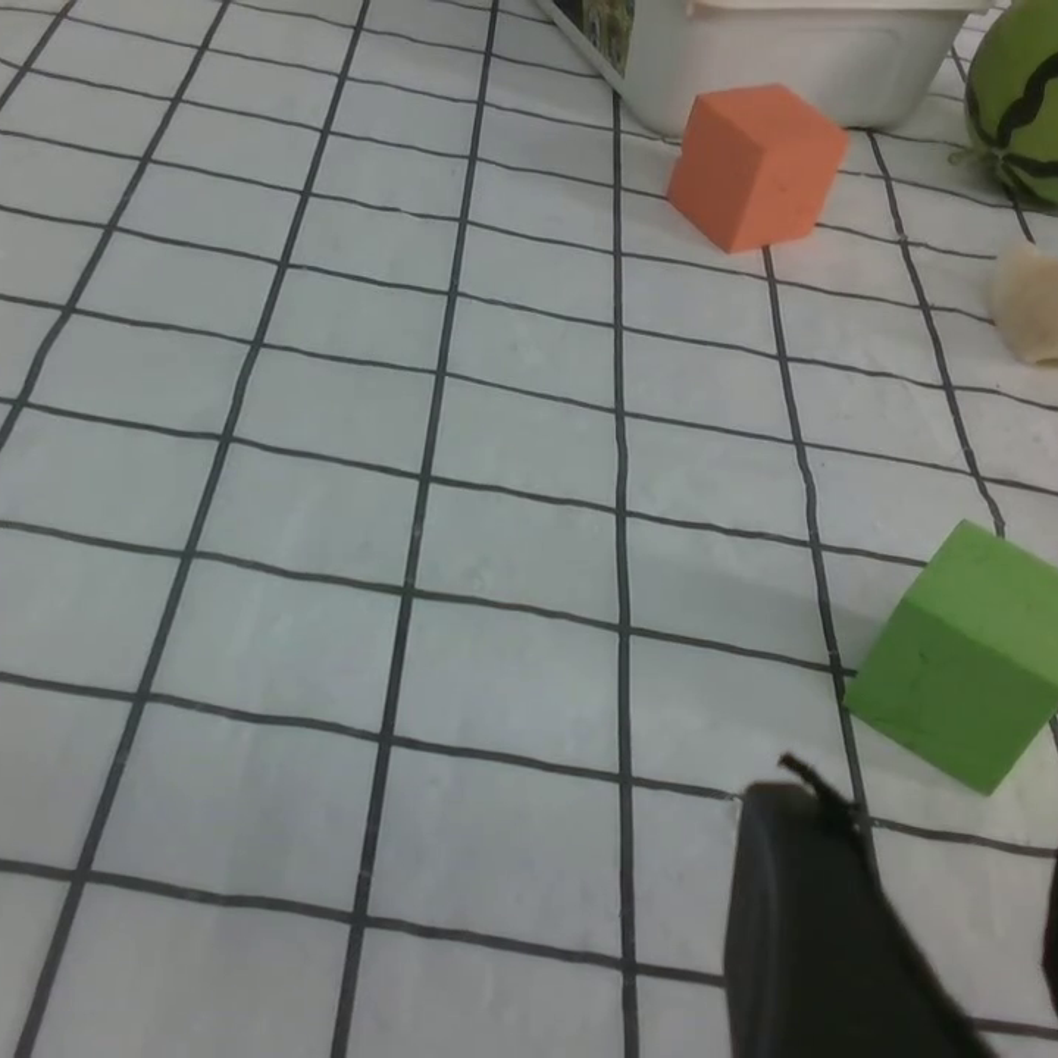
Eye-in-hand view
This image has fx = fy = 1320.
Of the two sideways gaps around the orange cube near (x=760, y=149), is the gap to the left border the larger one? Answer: yes
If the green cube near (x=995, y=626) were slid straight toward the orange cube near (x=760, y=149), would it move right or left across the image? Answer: left
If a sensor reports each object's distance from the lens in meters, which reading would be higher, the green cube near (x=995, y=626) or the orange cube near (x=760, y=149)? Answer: the orange cube
